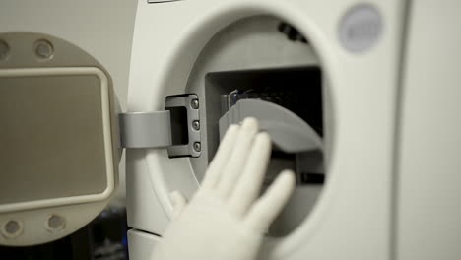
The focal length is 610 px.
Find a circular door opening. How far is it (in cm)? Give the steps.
Pixel: (269, 81)
Edge pixels: (237, 22), (308, 213)
Size in pixels = sqrt((308 - 237)**2 + (213 - 22)**2) = 204 px
Real size ~ 21.2 cm
Depth = focal length * real size / size in pixels = 610 * 21.2 / 204 = 63.4 cm
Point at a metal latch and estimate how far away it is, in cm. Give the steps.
Pixel: (165, 127)
Edge pixels: (120, 133), (199, 123)
Size in pixels = sqrt((199 - 120)**2 + (133 - 123)**2) = 80 px
Real size ~ 8.6 cm
Depth = focal length * real size / size in pixels = 610 * 8.6 / 80 = 65.6 cm
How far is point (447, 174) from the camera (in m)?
0.50
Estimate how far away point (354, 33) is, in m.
0.52
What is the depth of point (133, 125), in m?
0.65
